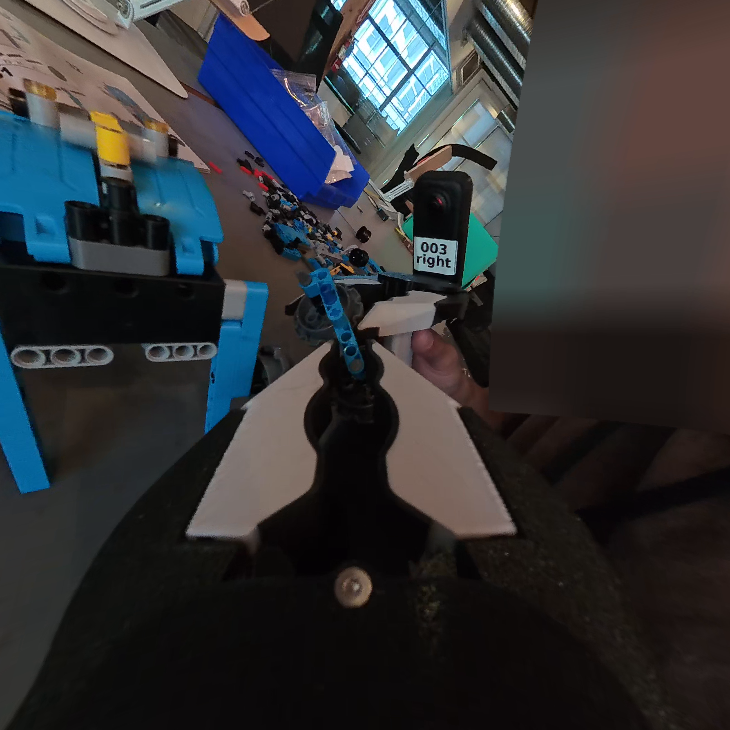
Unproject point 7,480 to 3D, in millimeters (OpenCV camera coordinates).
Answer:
(-130, 42, 116)

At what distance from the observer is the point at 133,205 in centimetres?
9.0

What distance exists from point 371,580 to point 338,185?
0.813m

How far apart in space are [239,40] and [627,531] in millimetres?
778

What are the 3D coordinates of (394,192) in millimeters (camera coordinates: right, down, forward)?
(152, -892, 1742)

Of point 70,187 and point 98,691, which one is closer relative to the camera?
point 98,691

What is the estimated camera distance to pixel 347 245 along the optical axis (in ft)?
2.146

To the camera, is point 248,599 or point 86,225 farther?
point 86,225

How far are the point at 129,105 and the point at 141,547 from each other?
457 millimetres

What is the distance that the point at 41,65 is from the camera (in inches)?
9.97

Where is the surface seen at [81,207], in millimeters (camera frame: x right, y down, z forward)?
(-72, -40, 83)

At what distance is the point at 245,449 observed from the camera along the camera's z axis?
0.262 ft

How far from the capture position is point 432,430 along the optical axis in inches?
3.42

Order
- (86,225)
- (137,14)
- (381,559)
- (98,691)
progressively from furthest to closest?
(137,14) > (381,559) > (86,225) > (98,691)

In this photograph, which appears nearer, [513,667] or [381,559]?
[513,667]

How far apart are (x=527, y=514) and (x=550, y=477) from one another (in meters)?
0.273

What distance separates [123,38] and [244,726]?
0.673 m

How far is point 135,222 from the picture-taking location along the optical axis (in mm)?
92

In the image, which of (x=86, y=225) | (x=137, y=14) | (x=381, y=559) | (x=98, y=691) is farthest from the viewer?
(x=137, y=14)

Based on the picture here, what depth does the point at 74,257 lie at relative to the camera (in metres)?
0.088

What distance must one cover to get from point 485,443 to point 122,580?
0.259 ft

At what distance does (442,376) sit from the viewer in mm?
291

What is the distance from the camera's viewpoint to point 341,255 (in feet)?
1.832
